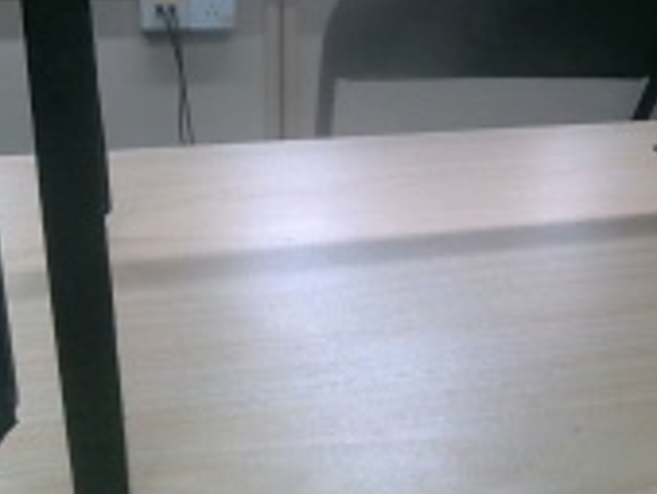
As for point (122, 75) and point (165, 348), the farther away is point (122, 75).
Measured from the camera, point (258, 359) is 11.0 inches away.
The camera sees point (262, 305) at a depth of 12.6 inches.
